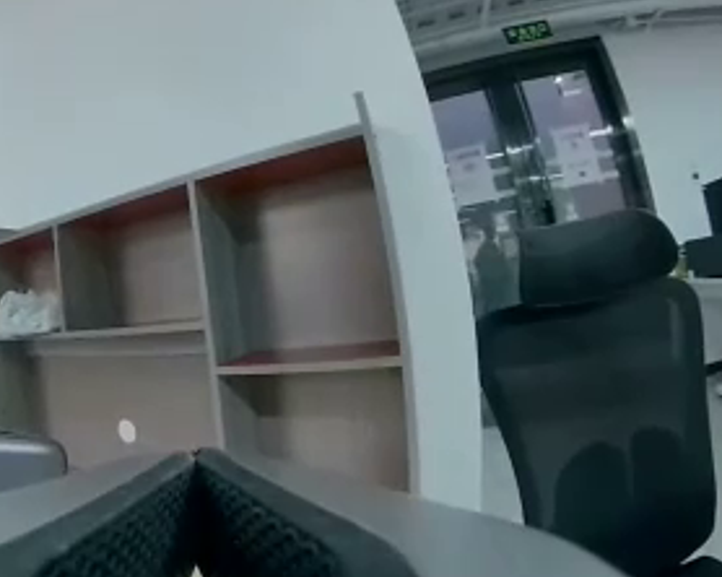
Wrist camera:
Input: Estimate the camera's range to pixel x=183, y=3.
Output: The image puts pixel x=183, y=3 at a depth of 631 mm.
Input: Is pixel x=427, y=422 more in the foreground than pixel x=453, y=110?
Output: Yes
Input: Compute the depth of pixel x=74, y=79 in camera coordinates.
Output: The image puts pixel x=74, y=79 at a depth of 673 mm.
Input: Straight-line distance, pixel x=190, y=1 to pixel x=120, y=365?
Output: Measured in 3D, the distance from pixel x=190, y=1 to pixel x=120, y=365 is 780 mm.
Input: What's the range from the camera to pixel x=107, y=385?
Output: The camera sees pixel x=107, y=385 at a depth of 686 mm.
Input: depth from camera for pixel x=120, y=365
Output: By my estimate, pixel x=120, y=365 is 680 mm from the camera.
